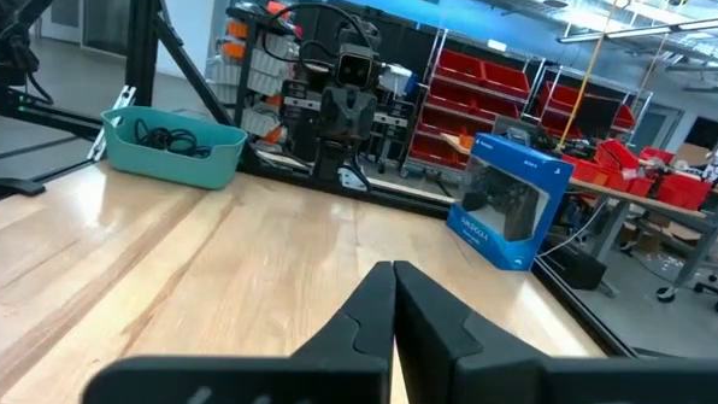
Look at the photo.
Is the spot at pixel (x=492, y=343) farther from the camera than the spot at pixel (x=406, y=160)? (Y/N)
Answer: N.
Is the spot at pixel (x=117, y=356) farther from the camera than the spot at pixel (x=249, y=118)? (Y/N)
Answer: N.
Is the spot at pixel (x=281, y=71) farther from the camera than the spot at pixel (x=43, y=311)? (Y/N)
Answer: Y.
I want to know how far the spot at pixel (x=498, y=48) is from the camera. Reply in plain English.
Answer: Close to 396 cm.
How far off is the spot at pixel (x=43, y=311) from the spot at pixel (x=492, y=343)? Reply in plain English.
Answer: I'd say 35 cm.
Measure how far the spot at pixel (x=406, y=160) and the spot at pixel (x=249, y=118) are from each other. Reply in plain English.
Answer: They're about 201 cm apart.
